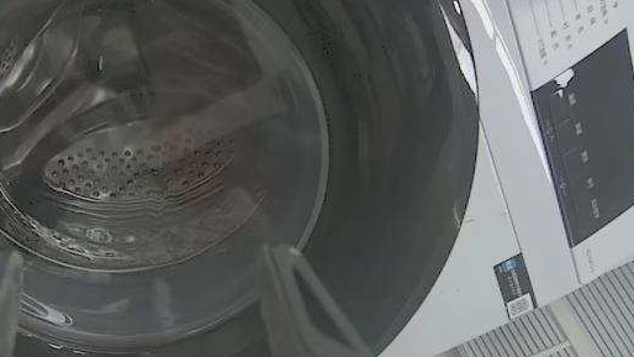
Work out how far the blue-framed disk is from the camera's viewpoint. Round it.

No blue-framed disk visible

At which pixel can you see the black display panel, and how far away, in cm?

x=592, y=135, 54 centimetres

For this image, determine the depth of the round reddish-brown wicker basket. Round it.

No round reddish-brown wicker basket in this image

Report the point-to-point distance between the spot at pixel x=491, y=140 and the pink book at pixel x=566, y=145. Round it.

Not in this picture

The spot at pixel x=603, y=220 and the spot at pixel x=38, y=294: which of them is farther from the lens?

The spot at pixel x=603, y=220

